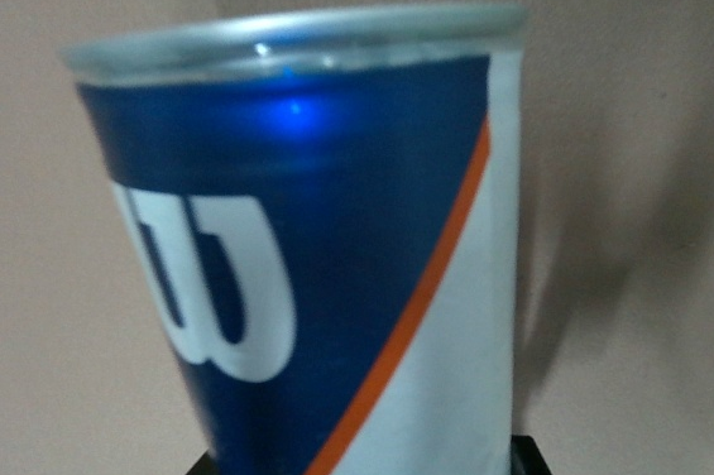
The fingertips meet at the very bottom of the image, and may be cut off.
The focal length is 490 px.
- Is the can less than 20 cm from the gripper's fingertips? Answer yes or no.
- Yes
